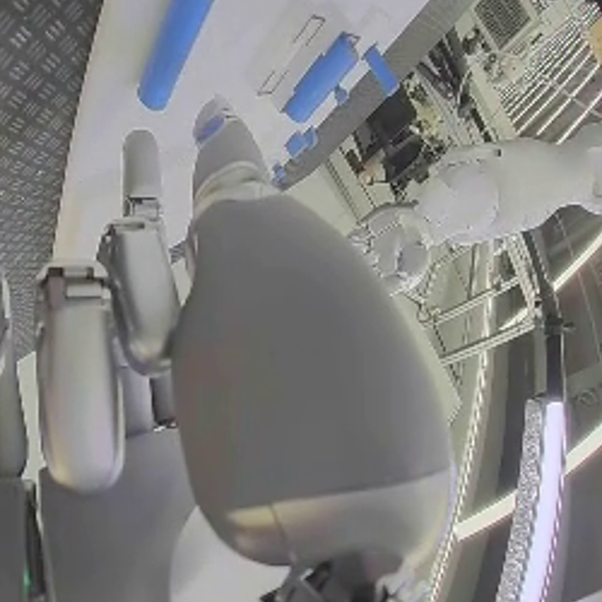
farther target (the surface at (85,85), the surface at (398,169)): surface at (398,169)
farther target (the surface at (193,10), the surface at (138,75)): surface at (138,75)
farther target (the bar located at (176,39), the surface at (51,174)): surface at (51,174)
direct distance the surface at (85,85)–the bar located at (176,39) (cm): 4
